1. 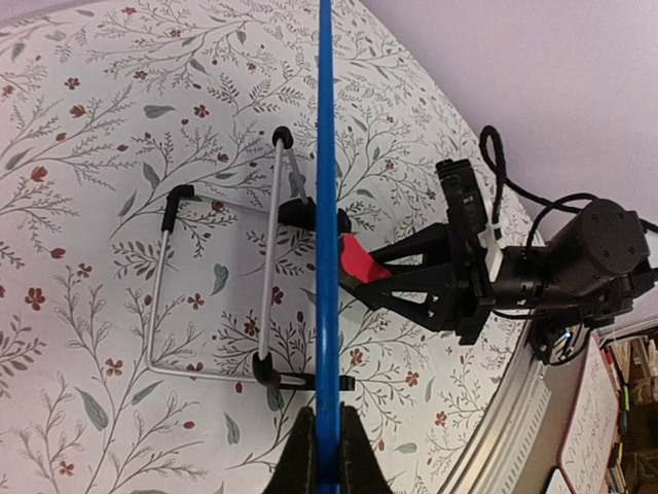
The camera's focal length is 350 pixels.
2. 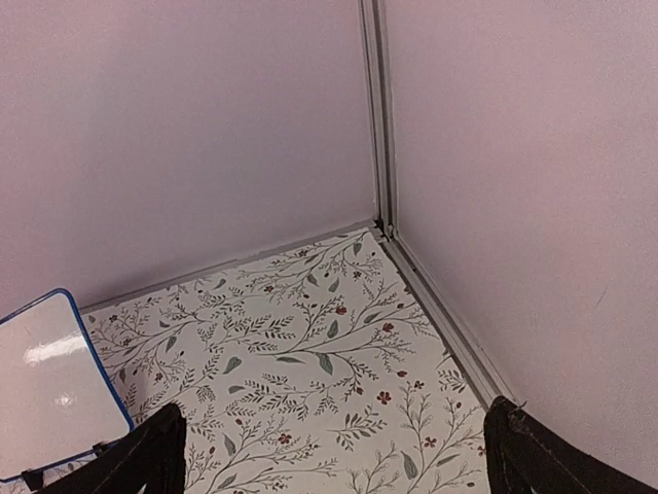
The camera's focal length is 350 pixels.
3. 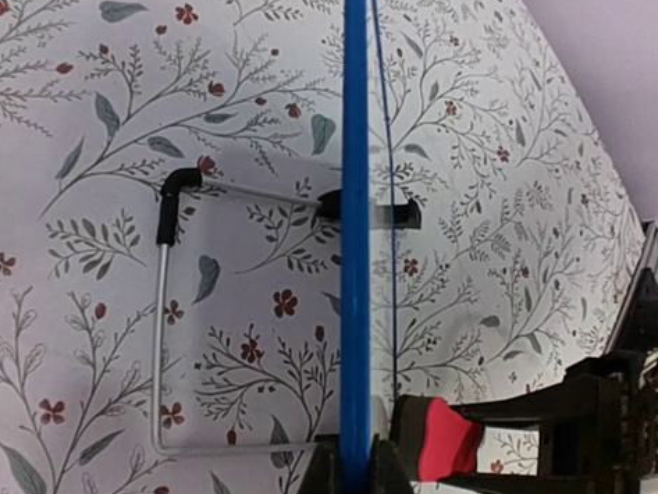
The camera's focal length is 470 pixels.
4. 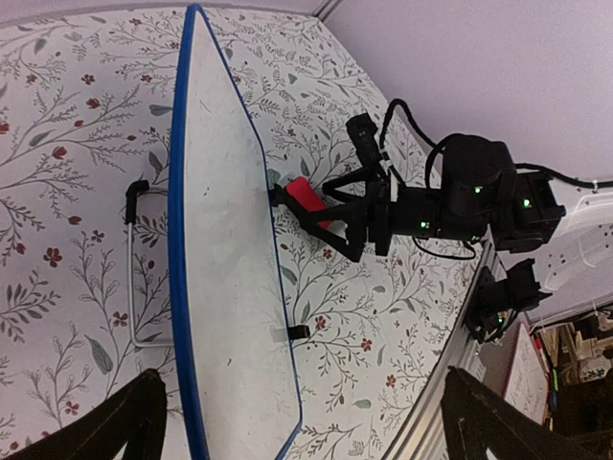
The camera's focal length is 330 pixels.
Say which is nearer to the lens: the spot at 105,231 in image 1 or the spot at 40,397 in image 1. the spot at 40,397 in image 1
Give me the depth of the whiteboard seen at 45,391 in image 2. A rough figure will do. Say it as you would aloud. thirty-two centimetres
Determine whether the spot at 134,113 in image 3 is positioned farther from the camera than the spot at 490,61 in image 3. no
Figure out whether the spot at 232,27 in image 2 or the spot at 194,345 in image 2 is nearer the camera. the spot at 232,27 in image 2
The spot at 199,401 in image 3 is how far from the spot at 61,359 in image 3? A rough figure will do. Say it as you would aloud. eight centimetres
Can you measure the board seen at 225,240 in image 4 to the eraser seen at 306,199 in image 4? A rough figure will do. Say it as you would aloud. twenty-two centimetres
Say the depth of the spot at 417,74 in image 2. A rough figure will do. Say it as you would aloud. forty-one centimetres
